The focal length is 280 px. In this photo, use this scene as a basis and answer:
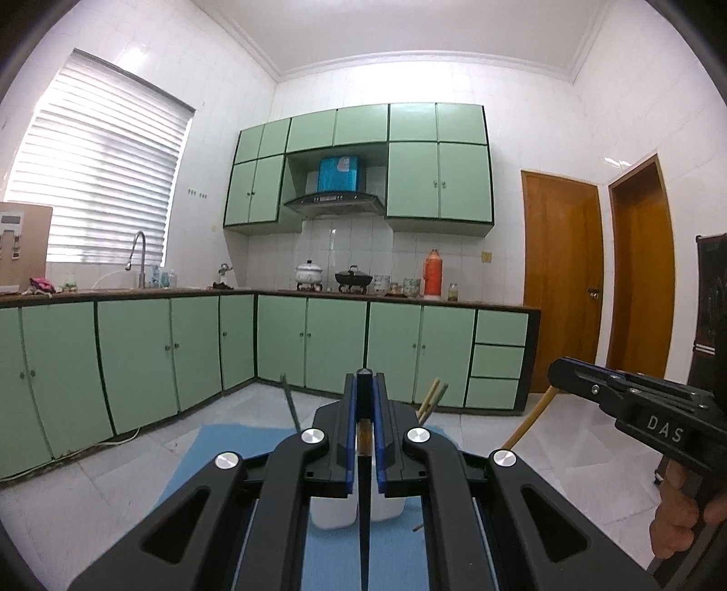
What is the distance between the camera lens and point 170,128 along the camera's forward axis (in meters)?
1.446

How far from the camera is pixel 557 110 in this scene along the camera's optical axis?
1.823 m

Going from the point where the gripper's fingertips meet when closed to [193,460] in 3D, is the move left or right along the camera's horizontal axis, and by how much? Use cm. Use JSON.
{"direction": "left", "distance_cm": 32.1}

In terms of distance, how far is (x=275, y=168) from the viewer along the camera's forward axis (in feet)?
6.991

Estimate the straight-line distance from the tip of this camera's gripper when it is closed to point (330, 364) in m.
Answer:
1.926

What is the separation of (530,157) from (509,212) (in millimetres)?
668

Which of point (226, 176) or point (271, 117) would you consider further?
point (271, 117)

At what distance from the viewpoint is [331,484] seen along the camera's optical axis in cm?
6.7

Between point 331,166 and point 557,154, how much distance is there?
7.143 ft

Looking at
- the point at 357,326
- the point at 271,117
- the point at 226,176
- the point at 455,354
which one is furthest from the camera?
the point at 271,117

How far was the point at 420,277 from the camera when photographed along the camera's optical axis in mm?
2322

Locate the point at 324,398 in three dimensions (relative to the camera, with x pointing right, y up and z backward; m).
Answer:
(-0.294, -0.669, -2.017)

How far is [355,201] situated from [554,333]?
203.4 centimetres

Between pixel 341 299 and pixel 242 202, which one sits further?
pixel 242 202

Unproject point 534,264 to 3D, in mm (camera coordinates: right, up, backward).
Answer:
(1479, 386, -2063)

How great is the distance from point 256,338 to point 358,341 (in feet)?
2.841

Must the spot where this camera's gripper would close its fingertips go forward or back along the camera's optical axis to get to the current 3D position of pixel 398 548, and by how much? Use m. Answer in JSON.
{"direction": "forward", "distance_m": 0.141}

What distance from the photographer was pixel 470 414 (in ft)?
5.817

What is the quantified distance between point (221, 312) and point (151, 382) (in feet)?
2.372

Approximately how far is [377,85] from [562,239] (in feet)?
7.937

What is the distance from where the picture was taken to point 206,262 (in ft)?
7.094

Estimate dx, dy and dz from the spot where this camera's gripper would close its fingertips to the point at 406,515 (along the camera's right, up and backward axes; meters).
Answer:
(0.066, -0.280, -0.209)

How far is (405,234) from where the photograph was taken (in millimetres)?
2330

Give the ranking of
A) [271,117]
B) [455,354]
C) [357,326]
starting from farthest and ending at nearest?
[271,117] > [357,326] > [455,354]

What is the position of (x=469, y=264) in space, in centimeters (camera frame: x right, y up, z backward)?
(89.4, 38.0, -221.1)

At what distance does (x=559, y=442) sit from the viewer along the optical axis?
49.75 inches
